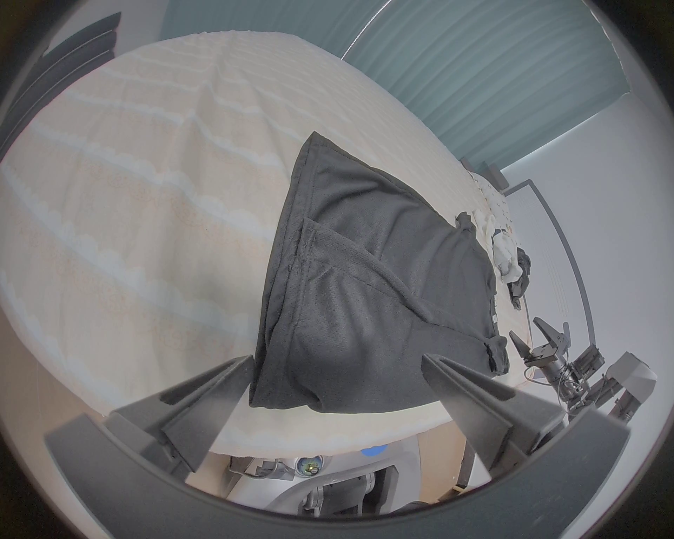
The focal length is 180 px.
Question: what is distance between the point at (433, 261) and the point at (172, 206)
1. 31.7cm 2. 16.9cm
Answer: 1. 31.7cm

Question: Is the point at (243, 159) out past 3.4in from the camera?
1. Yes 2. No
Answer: 1. Yes

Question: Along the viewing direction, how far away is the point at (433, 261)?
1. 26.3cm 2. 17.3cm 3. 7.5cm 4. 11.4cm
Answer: 1. 26.3cm

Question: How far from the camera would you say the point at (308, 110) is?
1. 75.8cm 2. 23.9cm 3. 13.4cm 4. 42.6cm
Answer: 2. 23.9cm

